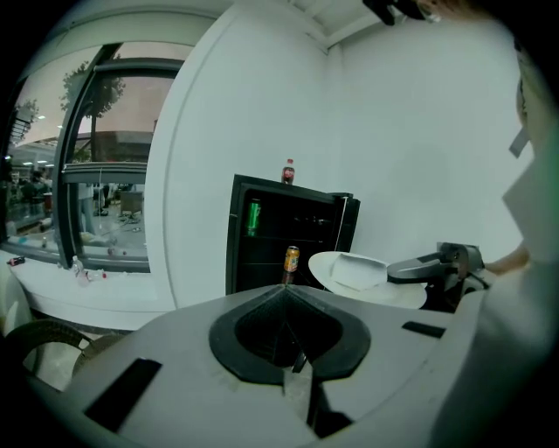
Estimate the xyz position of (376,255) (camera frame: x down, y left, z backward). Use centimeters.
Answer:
(17.9, -50.9, -62.2)

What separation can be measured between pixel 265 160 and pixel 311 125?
15.63 inches

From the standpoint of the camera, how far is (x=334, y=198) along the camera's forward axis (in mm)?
427

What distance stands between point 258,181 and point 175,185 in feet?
1.454

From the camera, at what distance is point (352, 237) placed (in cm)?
41.0

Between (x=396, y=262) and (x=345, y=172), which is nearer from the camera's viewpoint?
(x=396, y=262)

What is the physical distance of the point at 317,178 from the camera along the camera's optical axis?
2.644 feet

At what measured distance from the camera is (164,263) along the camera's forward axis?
50.6 centimetres

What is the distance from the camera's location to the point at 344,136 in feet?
2.461

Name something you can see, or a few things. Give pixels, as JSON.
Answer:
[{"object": "plate", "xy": [367, 275]}]

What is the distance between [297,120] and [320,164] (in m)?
0.307

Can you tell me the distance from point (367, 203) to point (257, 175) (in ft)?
2.034

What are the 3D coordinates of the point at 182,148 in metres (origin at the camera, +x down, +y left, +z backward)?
(-0.332, 0.445, -0.456)

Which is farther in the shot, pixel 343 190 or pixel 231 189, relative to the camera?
pixel 343 190

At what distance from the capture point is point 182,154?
0.464 m

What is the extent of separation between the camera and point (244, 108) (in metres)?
0.529

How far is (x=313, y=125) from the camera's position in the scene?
713 millimetres
